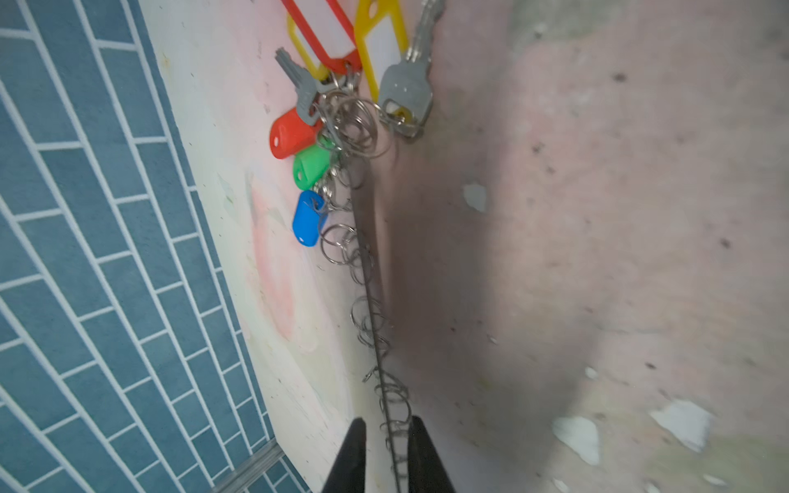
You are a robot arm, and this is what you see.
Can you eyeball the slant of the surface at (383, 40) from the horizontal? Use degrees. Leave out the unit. 10
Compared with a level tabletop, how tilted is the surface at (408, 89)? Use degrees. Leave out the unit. 8
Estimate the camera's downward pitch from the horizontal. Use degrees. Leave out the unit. 43
